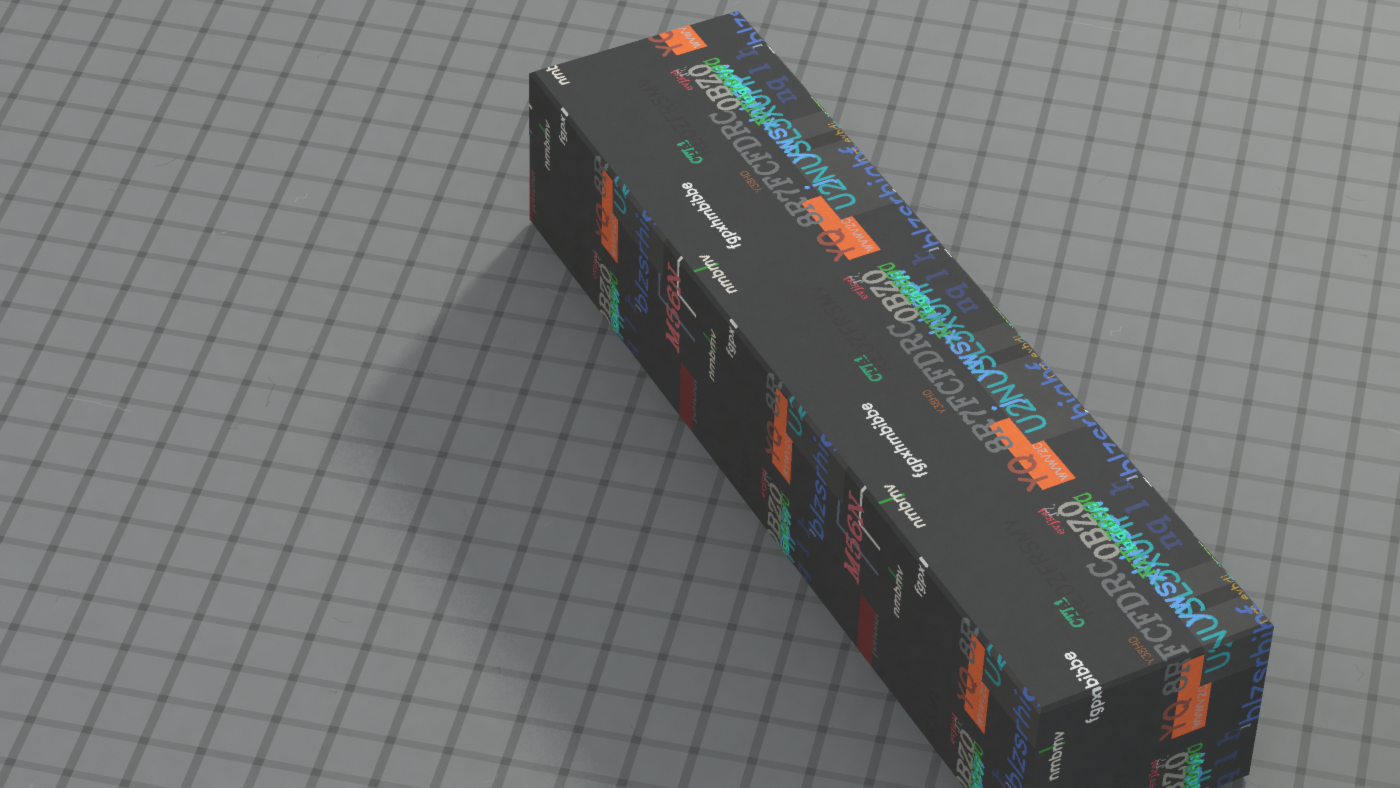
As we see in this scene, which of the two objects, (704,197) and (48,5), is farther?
(48,5)

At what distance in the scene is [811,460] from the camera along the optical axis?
0.78 m

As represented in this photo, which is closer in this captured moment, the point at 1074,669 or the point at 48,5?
the point at 1074,669

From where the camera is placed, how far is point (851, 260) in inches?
31.73

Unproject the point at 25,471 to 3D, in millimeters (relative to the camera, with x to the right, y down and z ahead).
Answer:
(-133, 15, 815)

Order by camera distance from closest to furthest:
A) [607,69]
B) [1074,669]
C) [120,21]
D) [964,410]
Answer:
[1074,669] < [964,410] < [607,69] < [120,21]

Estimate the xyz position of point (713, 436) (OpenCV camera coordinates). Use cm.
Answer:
(0.3, 0.8, 81.7)

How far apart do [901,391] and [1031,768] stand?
0.09 metres

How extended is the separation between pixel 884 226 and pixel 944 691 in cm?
10.7

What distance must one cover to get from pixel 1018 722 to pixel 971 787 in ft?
0.10

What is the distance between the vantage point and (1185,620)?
0.73 m

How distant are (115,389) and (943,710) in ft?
0.62

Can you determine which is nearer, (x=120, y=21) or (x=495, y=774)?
(x=495, y=774)

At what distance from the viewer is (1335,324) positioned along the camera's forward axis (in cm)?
85.7

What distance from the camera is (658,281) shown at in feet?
2.69

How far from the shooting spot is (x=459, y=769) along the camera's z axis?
0.76 m

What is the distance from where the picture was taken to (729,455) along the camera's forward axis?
81.2 centimetres

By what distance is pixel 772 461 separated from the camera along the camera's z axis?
793 mm

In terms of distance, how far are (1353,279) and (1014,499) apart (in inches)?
5.65

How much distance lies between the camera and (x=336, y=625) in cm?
78.5

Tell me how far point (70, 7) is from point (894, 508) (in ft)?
0.88

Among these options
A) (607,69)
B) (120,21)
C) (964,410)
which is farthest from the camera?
(120,21)

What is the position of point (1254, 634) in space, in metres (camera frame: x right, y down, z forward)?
(0.098, 0.043, 0.734)
